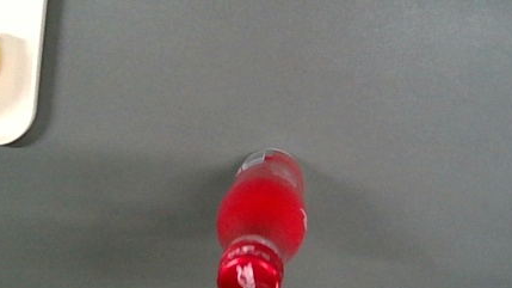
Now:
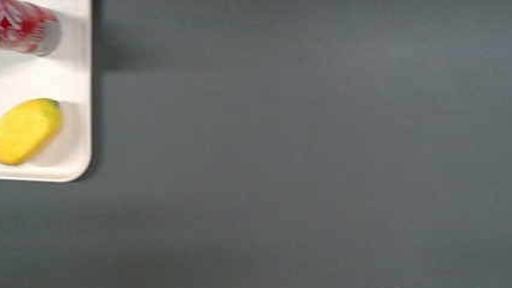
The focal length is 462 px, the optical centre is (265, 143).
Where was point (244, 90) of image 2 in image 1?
[258, 51]
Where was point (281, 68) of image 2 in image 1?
[314, 28]
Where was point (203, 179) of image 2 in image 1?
[186, 167]
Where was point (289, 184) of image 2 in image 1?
[302, 190]
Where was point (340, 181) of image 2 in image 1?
[373, 194]
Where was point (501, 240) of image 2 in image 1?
out of view
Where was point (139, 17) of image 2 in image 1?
out of view
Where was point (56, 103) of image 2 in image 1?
out of view
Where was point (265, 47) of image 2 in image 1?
out of view
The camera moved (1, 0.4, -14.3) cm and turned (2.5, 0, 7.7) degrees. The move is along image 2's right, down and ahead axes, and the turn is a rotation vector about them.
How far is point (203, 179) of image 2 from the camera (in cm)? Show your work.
Same point in image 1: (186, 167)
Lens distortion: small
Without the rotation = (186, 167) rotated by (-2.5, 0, -7.7) degrees = (191, 198)
Disparity in y = 198 - 179 = 19 px
Pixels from centre = 198 - 143 = 55 px
Depth = (focal length × move down - pixels from centre × move ahead) / disparity = (462 × 0.4 - 55 × (-14.3)) / 19 = (184.8 - (-786.5)) / 19 = 971.3 / 19 = 51.1 cm
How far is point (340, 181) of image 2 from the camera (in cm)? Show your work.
Same point in image 1: (373, 194)
Lens distortion: small
Without the rotation = (373, 194) rotated by (-2.5, 0, -7.7) degrees = (381, 199)
Disparity in x = 381 - 340 = 41 px
Pixels from centre = 381 - 265 = 116 px
Depth = (focal length × move right - pixels from centre × move ahead) / disparity = (462 × 1 - 116 × (-14.3)) / 41 = (462 - (-1658.8)) / 41 = 2120.8 / 41 = 51.7 cm
